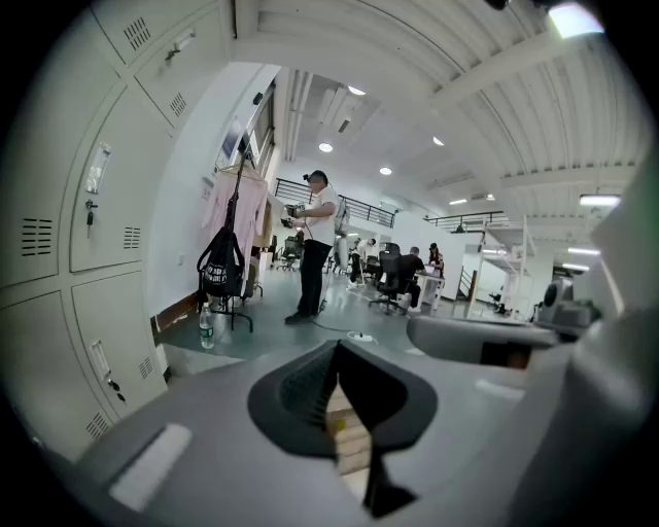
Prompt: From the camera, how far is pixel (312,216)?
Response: 1362 mm

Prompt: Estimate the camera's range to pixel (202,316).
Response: 765 mm

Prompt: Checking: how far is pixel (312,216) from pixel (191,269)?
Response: 1228 mm

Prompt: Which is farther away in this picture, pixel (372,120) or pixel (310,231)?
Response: Pixel (372,120)

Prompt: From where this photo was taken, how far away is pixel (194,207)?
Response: 1038 mm

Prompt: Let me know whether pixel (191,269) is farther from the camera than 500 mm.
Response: Yes

